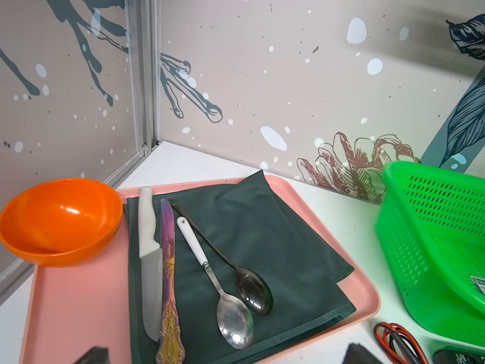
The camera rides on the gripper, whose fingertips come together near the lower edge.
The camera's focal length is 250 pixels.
[request] how far in front of the tool tip is the pink tray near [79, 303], along the approach
[reply] Something like 12.4 centimetres.
[request] How big is the sideways gap from the hand to the pink tray, and which way?
[reply] Just about 15.1 centimetres to the left.
